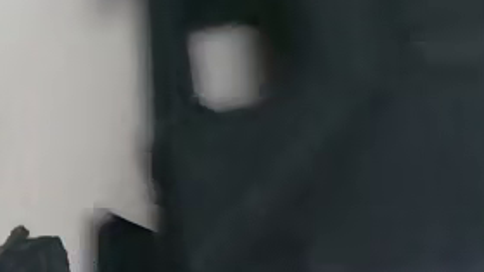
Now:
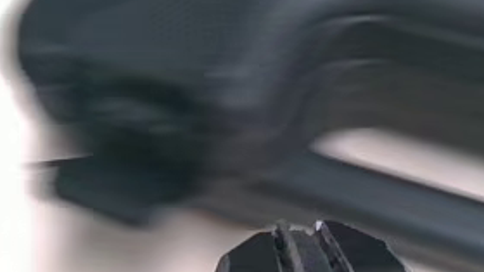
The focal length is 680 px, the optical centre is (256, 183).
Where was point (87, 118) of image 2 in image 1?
moved
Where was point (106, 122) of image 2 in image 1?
moved
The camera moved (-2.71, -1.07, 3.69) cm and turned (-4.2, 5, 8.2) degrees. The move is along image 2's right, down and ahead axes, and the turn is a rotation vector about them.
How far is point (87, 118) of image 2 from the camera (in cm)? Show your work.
Match in image 1: it moved, so can't triangulate
Estimated depth ≈ 16.3 cm
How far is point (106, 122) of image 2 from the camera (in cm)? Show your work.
Match in image 1: it moved, so can't triangulate
Estimated depth ≈ 16.0 cm
